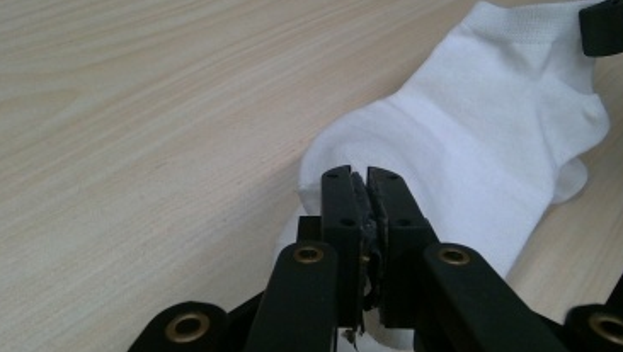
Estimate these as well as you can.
### how far away is the point at column 28, row 80 from the camera in this shot
Options: 12 inches | 7 inches
7 inches

### Tell me the distance from the viewpoint to the sock located at column 479, row 147.
Options: 6 inches | 3 inches
6 inches

### Tell which is farther away: the point at column 269, row 124 or the point at column 341, row 68.
Options: the point at column 341, row 68 | the point at column 269, row 124
the point at column 341, row 68

### From where this photo was taken, how far away is the point at column 188, row 210?
Options: 6 inches | 3 inches | 4 inches
6 inches

### Calculate the distance from the point at column 269, row 124 to the sock located at column 479, row 147. A rough figure will do.
4 inches.

### Tell me the distance from the viewpoint to the point at column 530, row 274.
Options: 4 inches | 7 inches
7 inches

### Given 10 inches, is the point at column 545, row 80 nearer the camera than that?
Options: Yes | No
Yes

### Between the point at column 341, row 68 and the point at column 188, row 210, how far is it?
Options: 8 inches | 5 inches
5 inches

